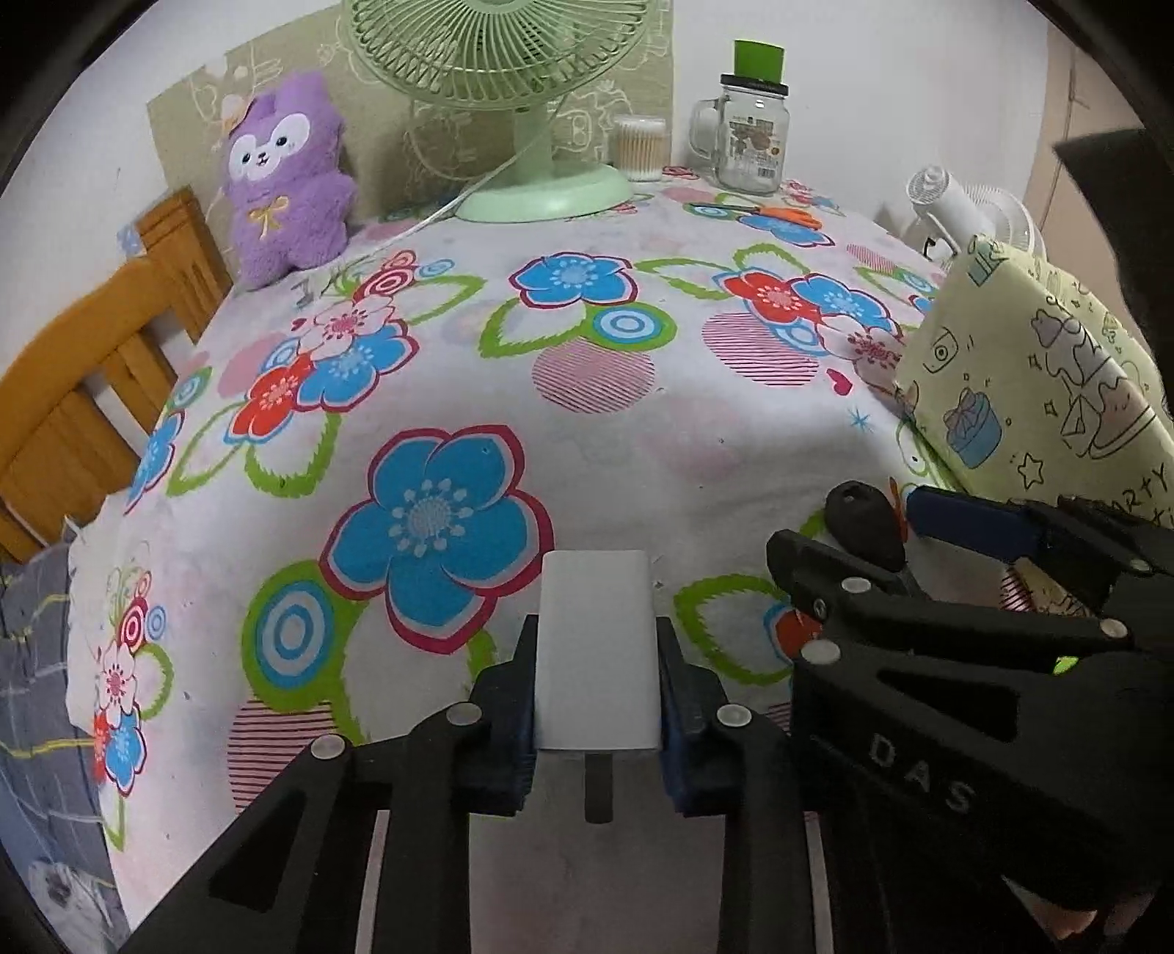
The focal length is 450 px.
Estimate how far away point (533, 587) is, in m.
0.138
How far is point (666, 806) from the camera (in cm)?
10.0
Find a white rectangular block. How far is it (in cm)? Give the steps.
Location: (596, 684)
Opposite edges: (537, 650), (656, 650)
Apparent span = 656 - 537 = 119 px
Real span: about 2.5 cm
Depth = focal length * real span / apparent span = 450 * 2.5 / 119 = 9.5 cm
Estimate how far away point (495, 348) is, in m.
0.207
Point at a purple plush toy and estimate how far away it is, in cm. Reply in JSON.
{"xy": [291, 197], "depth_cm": 25.3}
